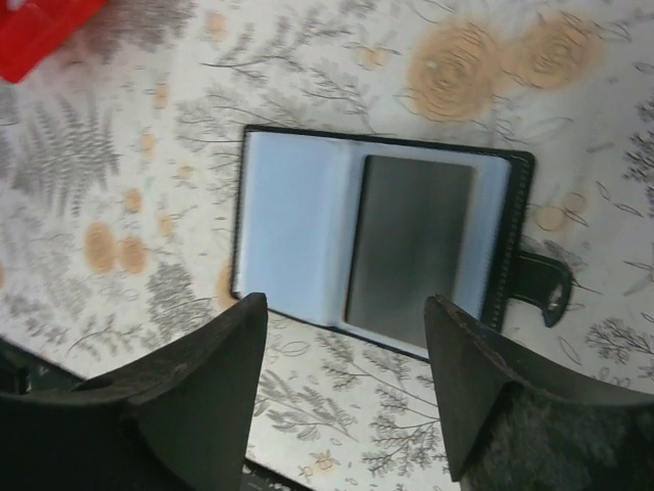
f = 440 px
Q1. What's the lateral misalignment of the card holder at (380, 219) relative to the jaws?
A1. Right: 1.6 cm

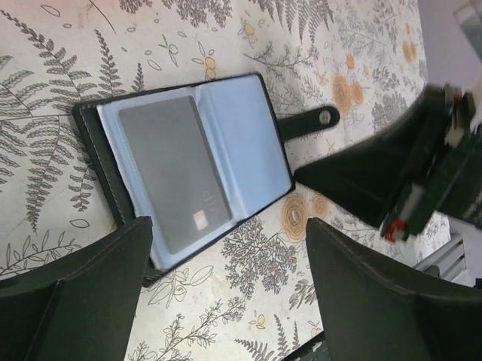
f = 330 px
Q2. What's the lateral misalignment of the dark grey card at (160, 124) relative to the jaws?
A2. Left: 4.1 cm

